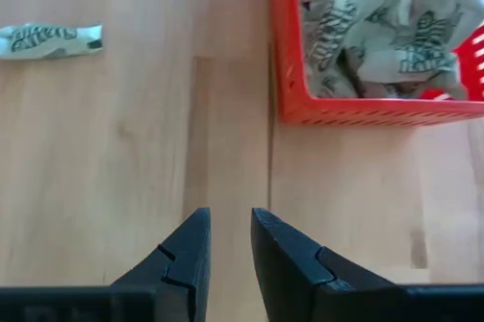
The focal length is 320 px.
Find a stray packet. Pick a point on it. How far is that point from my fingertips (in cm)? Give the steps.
Where the fingertips would meet: at (238, 225), depth ≈ 10.9 cm
Stray packet: at (31, 41), depth ≈ 15.3 cm
Forward = object depth − fingertip depth = 15.3 − 10.9 = 4.4 cm
Right of the fingertips ≈ -9.8 cm
Down from the fingertips ≈ -8.3 cm
Distance = √(forward² + right² + down²) = √(4.4² + (-9.8)² + (-8.3)²) = 13.6 cm
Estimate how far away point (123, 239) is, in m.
0.150
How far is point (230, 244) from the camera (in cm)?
15.4
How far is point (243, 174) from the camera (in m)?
0.162
